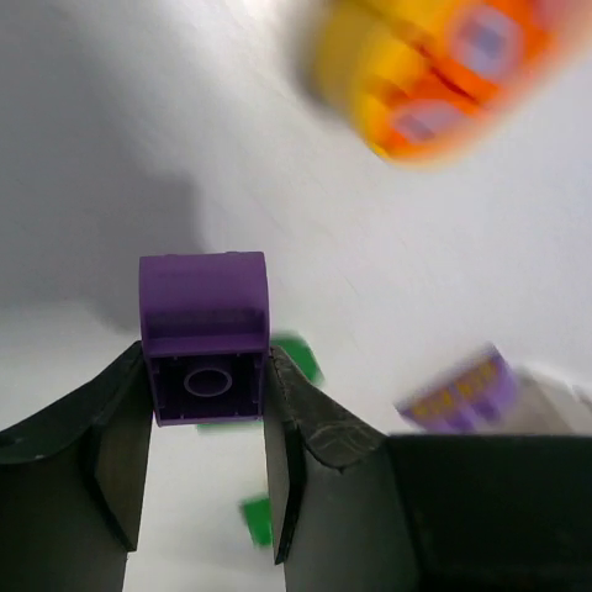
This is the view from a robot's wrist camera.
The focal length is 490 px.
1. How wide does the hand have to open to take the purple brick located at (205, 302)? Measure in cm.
3.2 cm
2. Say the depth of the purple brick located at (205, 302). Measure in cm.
12.1 cm
